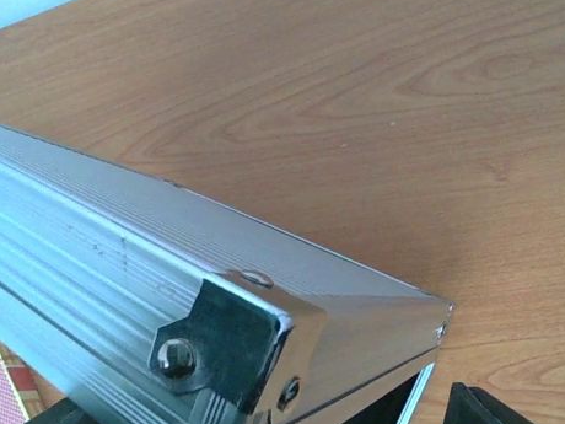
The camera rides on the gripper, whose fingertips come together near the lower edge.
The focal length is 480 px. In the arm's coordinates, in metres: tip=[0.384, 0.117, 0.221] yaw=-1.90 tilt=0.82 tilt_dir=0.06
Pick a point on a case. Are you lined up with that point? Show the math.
Case: pixel (127, 279)
Where the gripper would land if lowered straight down: (279, 411)
Gap right in the image ≈ -0.015 m
Gap up in the image ≈ 0.021 m
Image right, in the arm's axes = (cos(yaw), sin(yaw)) = (cos(-1.90), sin(-1.90)) = (-0.323, -0.946)
Image up, in the arm's axes = (-sin(yaw), cos(yaw)) = (0.946, -0.323)
Move = gap right * image right + gap up * image up = -0.015 * (-0.323, -0.946) + 0.021 * (0.946, -0.323) = (0.025, 0.007) m
New position = tip + move = (0.384, 0.117) + (0.025, 0.007) = (0.409, 0.124) m
Length of the move = sqrt(0.025^2 + 0.007^2) = 0.026 m
Lined up (within 0.02 m)? 0.026 >= 0.02, so no
